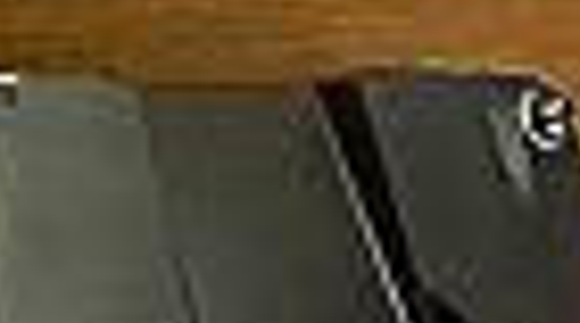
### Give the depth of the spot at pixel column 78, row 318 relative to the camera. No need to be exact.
about 44 cm

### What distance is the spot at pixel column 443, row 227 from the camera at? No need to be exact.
about 61 cm

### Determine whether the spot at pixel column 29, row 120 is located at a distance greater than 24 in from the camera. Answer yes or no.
no

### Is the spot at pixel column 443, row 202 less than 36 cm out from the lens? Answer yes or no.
no

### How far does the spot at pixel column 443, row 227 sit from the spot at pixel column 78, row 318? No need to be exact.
about 30 cm

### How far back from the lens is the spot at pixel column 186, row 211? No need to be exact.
about 54 cm

